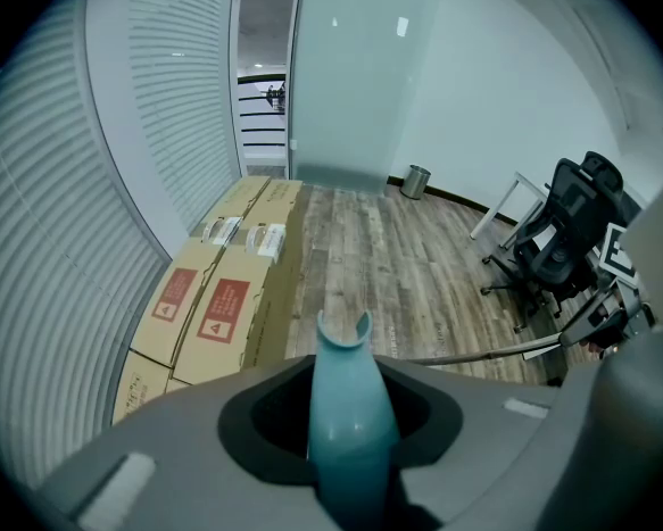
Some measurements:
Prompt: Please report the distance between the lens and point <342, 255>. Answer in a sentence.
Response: Measured from the camera, point <342, 255> is 101.5 cm away.

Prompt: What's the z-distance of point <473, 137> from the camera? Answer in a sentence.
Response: From where the picture was taken, point <473, 137> is about 118.5 cm away.

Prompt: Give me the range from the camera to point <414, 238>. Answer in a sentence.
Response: The scene depth at point <414, 238> is 121.6 cm.

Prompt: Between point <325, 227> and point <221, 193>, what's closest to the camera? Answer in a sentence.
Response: Of point <325, 227> and point <221, 193>, nearest the camera position is point <221, 193>.

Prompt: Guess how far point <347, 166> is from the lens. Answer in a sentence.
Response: In this image, the depth of point <347, 166> is roughly 140.9 cm.

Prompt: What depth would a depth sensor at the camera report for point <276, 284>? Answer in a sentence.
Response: The scene depth at point <276, 284> is 42.4 cm.

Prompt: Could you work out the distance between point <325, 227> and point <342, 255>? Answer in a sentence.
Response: Going straight from point <325, 227> to point <342, 255> covers 26.7 cm.

